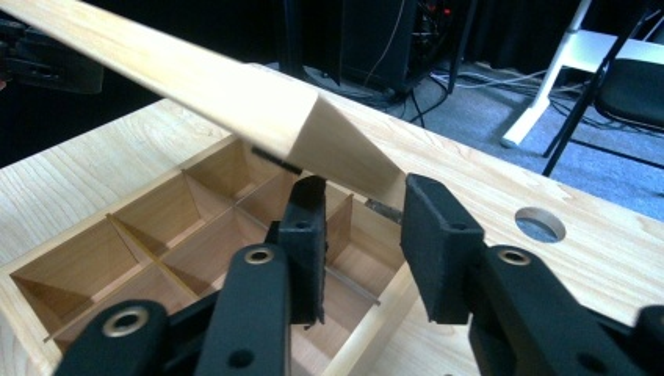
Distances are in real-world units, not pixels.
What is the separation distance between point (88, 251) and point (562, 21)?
83.34 inches

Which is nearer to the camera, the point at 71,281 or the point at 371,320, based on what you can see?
the point at 371,320

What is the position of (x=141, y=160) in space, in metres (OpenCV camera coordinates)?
(-0.243, -0.035, 0.434)

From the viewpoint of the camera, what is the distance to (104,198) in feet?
1.265

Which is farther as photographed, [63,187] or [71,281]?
[63,187]

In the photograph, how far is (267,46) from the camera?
5.137 feet

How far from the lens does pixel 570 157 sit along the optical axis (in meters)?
1.397

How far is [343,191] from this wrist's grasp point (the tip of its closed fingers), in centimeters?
17.4

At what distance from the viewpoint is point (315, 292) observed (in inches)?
3.07

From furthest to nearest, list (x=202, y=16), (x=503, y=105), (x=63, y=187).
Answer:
(x=503, y=105) → (x=202, y=16) → (x=63, y=187)

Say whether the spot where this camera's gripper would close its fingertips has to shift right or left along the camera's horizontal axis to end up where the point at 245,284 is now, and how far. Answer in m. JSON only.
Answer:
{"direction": "left", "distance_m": 0.024}

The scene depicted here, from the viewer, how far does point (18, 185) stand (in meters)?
0.399

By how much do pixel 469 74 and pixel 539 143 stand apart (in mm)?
630

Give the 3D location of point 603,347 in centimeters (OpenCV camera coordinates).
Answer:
(3.9, 2.3, 4.8)

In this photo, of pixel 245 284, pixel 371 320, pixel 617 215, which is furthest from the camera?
pixel 617 215

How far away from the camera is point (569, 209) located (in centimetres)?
37.4

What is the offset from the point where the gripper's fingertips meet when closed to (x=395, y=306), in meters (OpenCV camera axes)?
(0.031, 0.068, 0.102)

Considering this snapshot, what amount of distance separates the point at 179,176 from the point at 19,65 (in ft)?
0.446

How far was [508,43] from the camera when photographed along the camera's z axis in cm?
183.7

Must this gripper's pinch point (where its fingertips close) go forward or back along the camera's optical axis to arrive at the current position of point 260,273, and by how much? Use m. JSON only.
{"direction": "back", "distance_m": 0.049}

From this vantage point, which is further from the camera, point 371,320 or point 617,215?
point 617,215

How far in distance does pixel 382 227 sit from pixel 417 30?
1601 mm

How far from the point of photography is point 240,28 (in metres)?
1.409

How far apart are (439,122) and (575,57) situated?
1.982ft

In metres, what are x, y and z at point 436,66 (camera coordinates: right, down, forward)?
(0.575, -0.665, 1.865)

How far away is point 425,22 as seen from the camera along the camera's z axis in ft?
5.392

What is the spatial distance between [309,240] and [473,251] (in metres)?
0.036
